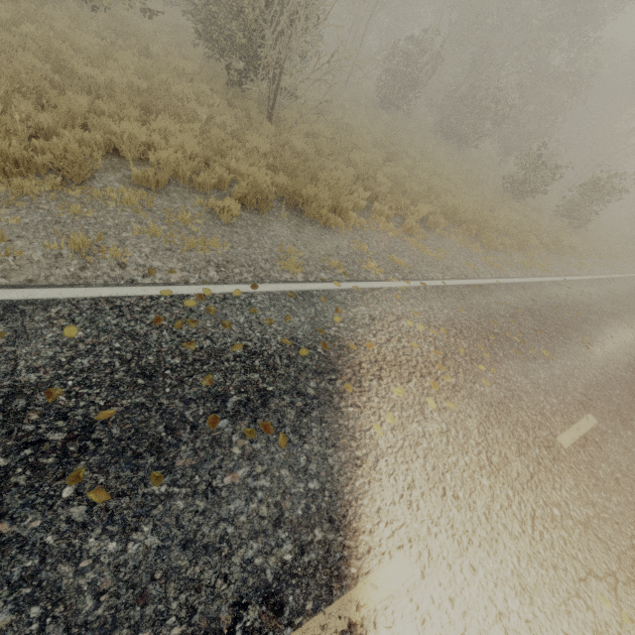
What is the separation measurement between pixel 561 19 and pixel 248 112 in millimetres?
20358

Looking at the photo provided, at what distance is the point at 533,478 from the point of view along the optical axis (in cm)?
408

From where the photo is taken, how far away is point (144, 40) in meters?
10.0

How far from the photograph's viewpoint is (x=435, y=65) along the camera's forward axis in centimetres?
2003

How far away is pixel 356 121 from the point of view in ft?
48.7

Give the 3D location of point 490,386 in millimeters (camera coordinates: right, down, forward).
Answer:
(2776, 1105, 5090)

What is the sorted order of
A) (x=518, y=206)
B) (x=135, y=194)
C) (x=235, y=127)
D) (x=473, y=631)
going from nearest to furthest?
(x=473, y=631) → (x=135, y=194) → (x=235, y=127) → (x=518, y=206)

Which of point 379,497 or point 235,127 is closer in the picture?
point 379,497

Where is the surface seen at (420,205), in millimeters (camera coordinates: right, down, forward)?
(3164, -3439, 9781)

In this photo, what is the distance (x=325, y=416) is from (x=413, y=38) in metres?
25.9

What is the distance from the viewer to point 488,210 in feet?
46.6

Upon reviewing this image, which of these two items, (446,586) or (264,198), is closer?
(446,586)

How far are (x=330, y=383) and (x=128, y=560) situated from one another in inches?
94.9

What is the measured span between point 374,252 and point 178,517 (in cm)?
622

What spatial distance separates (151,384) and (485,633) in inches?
144

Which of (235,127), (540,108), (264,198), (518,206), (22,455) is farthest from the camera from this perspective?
(540,108)

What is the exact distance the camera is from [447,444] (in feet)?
12.9

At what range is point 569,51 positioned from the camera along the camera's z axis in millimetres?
20156

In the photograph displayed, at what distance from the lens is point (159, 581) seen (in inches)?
84.0

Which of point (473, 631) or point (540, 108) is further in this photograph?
point (540, 108)

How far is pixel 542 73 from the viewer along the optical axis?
2100 centimetres

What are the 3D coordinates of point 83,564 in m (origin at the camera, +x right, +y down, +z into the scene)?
(-1.51, 1.60, 2.06)

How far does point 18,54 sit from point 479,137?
924 inches
